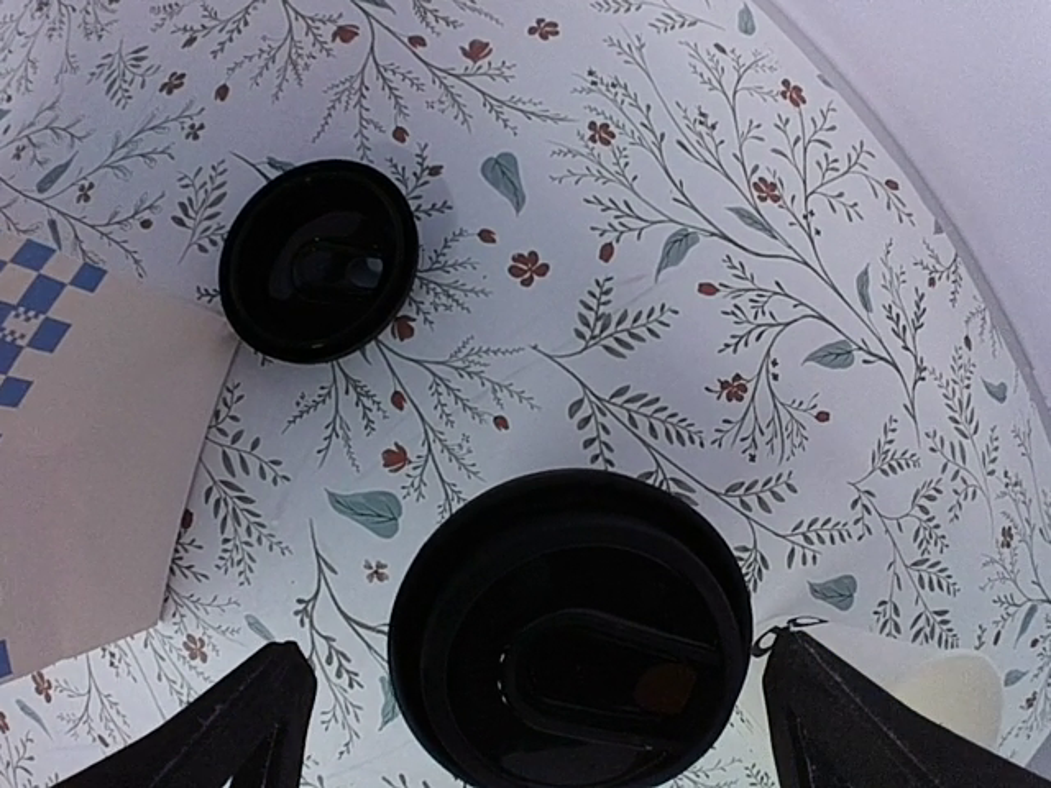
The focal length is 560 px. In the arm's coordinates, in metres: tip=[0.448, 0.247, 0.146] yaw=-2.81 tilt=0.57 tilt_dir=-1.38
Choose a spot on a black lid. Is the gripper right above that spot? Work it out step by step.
Black lid: at (570, 623)
Spot straight below the gripper: (529, 649)
Error right in the image ≈ 0.008 m
Error up in the image ≈ 0.006 m
Image right, in the arm's axes = (cos(yaw), sin(yaw)) = (cos(-2.81), sin(-2.81)) = (-0.946, -0.326)
Image up, in the arm's axes = (-sin(yaw), cos(yaw)) = (0.326, -0.946)
Move = error right · image right + error up · image up = 0.008 · (-0.946, -0.326) + 0.006 · (0.326, -0.946) = (-0.006, -0.008) m
Target = tip + move = (0.448, 0.247) + (-0.006, -0.008) = (0.442, 0.239) m
Length of the move = √((-0.006)² + (-0.008)²) = 0.010 m
Lined up (within 0.02 m)? 0.010 < 0.02, so yes
